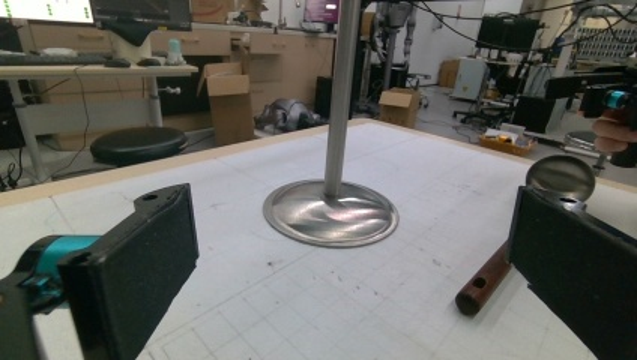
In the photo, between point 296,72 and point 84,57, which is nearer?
point 84,57

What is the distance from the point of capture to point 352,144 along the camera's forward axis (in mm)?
609

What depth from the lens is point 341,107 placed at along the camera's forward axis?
0.319 meters

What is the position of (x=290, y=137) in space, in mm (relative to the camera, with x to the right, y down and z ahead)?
(-54, -83, 629)

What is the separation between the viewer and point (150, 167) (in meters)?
0.449

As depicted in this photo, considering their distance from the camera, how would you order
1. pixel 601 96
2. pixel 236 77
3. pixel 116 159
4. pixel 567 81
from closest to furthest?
pixel 601 96 < pixel 567 81 < pixel 116 159 < pixel 236 77

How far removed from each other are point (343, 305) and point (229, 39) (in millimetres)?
2755

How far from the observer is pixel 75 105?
167.6 centimetres

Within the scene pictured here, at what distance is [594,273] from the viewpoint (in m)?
0.066

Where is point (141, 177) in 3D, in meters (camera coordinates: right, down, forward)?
(-0.226, -0.003, 0.416)

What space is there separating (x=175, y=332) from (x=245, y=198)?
19.0 cm

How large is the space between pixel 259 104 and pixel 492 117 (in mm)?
2449

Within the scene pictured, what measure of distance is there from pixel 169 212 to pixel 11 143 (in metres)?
2.409

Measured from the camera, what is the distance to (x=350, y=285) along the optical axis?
0.257 meters

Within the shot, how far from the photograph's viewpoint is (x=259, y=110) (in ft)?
9.548

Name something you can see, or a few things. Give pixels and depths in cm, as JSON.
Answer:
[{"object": "bowl", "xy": [561, 179], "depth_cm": 40.9}]

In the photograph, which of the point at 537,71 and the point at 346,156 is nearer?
the point at 346,156

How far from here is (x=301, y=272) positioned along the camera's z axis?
0.268m
